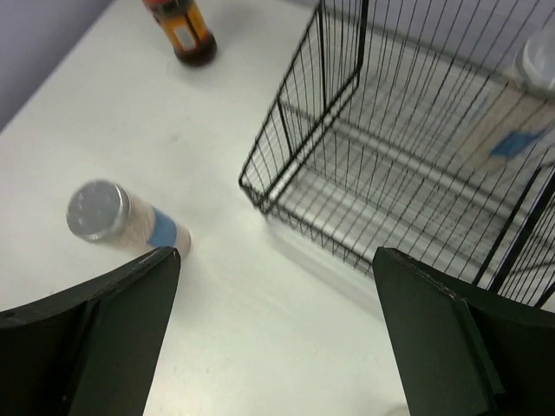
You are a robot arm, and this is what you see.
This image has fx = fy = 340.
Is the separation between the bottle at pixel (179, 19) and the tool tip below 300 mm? No.
